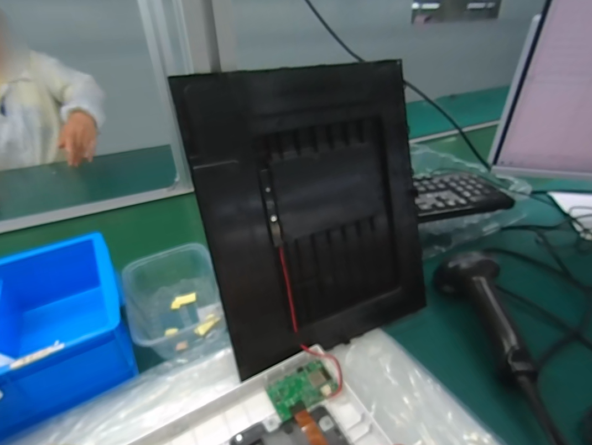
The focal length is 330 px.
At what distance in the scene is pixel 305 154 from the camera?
13.01 inches

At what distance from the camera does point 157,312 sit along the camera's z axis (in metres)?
0.44

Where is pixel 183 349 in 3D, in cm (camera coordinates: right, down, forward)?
(-12.9, 14.6, 38.2)

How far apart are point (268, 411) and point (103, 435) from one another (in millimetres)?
147

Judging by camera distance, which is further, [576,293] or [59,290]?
[59,290]

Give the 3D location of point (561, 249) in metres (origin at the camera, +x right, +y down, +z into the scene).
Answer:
(0.414, 0.042, 0.518)

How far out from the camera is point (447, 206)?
49.9cm

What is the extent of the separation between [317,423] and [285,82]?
1.021 ft

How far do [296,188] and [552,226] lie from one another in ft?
1.66

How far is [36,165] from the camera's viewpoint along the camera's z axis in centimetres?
101.6

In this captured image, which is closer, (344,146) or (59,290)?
(344,146)

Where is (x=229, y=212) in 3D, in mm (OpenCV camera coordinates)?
(-59, -9, 299)

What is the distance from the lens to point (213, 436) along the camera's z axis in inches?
11.63

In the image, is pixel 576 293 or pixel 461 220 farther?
pixel 461 220

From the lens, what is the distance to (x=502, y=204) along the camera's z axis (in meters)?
0.52

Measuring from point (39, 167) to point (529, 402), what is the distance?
1.28 metres

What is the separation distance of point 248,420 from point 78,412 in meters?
0.16

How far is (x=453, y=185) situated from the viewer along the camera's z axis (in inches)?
21.58

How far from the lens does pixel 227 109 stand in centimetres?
28.2

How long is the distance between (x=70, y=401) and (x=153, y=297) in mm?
152

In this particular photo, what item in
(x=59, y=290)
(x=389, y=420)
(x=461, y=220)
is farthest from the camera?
(x=461, y=220)

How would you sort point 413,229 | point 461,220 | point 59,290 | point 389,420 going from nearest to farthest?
point 389,420 → point 413,229 → point 59,290 → point 461,220

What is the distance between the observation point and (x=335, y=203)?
1.148 ft
